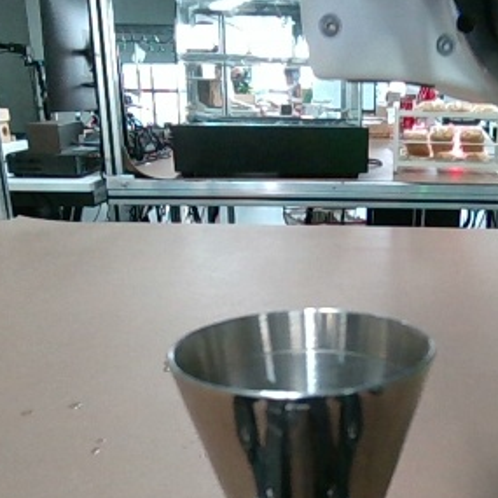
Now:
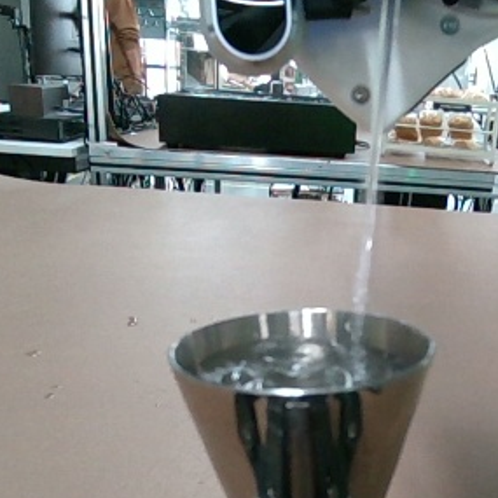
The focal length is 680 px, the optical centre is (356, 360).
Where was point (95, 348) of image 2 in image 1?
[132, 396]
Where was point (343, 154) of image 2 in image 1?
[356, 174]
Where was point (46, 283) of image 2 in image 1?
[78, 329]
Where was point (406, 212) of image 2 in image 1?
[423, 233]
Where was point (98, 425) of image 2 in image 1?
[143, 478]
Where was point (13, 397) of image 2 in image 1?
[58, 452]
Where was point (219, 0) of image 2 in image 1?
moved
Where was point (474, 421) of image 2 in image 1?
out of view
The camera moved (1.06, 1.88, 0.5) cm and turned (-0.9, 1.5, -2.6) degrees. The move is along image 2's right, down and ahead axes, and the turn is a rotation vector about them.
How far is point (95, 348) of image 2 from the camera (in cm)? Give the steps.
In image 1: (132, 396)
Lens distortion: small
With the camera's turn undone = (132, 396) rotated by (0.9, -1.5, 2.6) degrees = (111, 375)
Parallax in y = 375 - 348 = 27 px
Pixels from centre = 375 - 360 = 15 px
Depth = (focal length * move down - pixels from centre * move ahead) / parallax = (680 * 1.88 - 15 * 0.5) / 27 = (1278.4 - 7.5) / 27 = 1270.9 / 27 = 47.1 cm
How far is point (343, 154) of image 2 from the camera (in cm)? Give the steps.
In image 1: (356, 174)
Lens distortion: small
With the camera's turn undone = (356, 174) rotated by (0.9, -1.5, 2.6) degrees = (347, 162)
Parallax in y = 162 - 154 = 8 px, too small to triangulate
Depth: about 171.5 cm
